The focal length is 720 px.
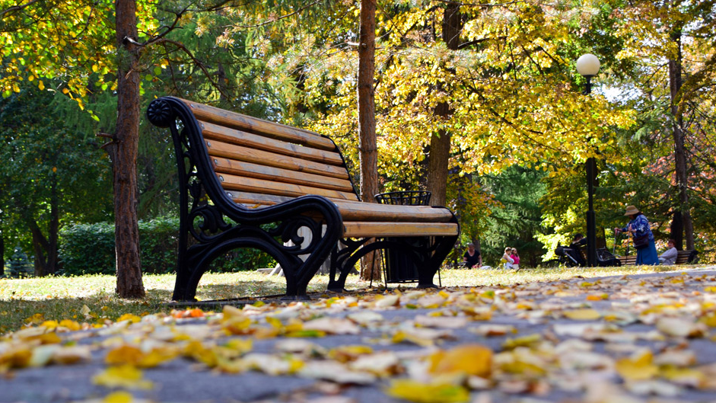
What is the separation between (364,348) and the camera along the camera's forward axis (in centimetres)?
186

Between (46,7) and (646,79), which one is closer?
(46,7)

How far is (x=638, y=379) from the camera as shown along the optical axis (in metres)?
1.49

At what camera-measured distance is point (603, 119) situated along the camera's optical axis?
1365 cm

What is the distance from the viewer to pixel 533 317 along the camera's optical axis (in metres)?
2.45

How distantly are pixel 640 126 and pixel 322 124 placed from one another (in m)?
11.6

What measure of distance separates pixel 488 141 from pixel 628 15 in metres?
3.21

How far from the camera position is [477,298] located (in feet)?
10.7

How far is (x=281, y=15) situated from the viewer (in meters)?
9.35

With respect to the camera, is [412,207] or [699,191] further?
[699,191]

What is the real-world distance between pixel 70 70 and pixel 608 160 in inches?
417

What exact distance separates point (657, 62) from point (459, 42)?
9692 mm

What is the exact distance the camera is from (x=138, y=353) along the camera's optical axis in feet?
5.68

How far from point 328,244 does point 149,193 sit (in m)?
20.1

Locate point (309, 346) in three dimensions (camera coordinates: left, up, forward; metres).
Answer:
(0.13, -0.39, 1.91)

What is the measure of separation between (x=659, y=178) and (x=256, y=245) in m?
20.4

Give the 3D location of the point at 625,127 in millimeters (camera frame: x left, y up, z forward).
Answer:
(-5421, 1493, 14825)

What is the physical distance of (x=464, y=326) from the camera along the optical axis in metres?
2.30

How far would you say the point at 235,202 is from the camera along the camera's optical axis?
464cm

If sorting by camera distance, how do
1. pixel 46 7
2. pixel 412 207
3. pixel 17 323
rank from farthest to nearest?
pixel 46 7 > pixel 412 207 > pixel 17 323

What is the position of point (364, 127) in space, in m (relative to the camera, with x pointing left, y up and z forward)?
(-0.08, 0.89, 8.67)

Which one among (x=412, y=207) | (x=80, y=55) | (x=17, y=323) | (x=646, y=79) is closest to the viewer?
(x=17, y=323)

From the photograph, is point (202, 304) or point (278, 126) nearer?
point (202, 304)
